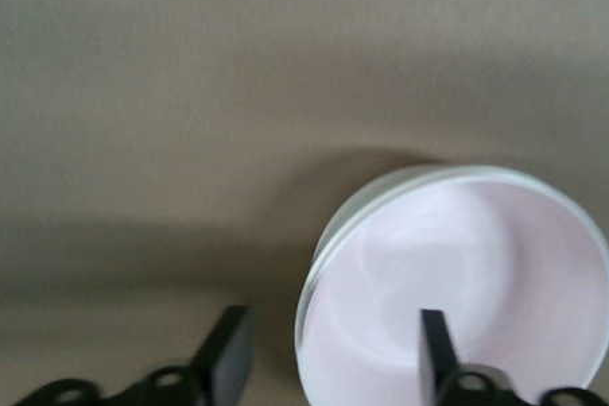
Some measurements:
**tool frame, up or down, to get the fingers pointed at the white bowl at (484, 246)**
Move up.

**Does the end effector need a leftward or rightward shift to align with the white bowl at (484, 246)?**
From what I can see, right.

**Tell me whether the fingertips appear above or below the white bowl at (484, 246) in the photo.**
The fingertips appear below the white bowl at (484, 246) in the photo.

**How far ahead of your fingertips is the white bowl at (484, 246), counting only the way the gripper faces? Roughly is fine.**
5 centimetres in the pointing direction.

